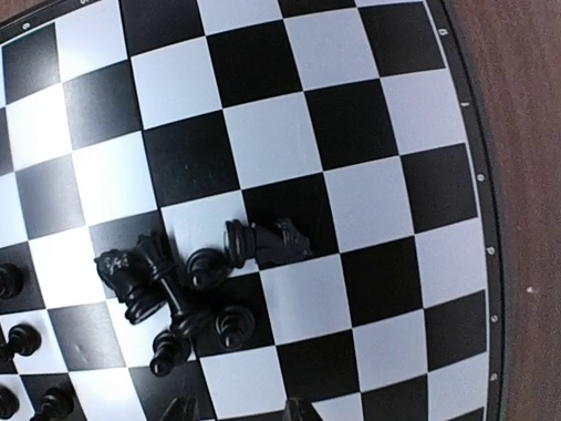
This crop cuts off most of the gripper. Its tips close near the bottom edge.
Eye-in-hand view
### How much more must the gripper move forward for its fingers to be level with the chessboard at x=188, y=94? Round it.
~8 cm

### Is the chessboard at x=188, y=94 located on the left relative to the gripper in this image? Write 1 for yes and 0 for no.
1

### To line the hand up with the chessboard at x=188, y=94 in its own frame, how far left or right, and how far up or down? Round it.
2 cm left, 7 cm up

